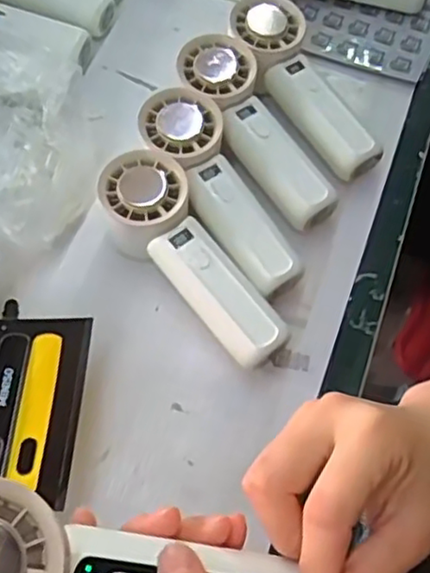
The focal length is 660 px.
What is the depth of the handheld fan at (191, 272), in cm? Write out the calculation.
Edges: (116, 156), (256, 366)
Physical size ≈ 15.8 cm
Size in the image = √((256 - 116)² + (366 - 156)²) = 252 px
Depth = focal length · physical size / size in the image = 660 · 15.8 / 252 = 41.4 cm
